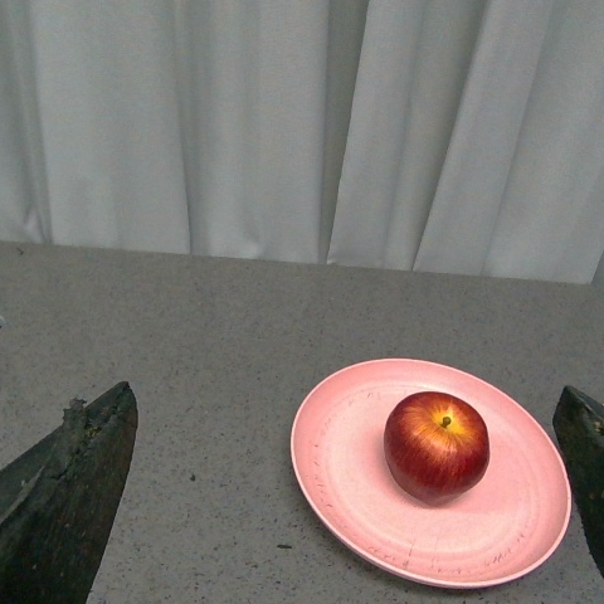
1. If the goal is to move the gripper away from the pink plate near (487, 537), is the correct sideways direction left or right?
left
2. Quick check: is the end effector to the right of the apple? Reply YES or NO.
NO
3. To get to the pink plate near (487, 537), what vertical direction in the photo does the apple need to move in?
down
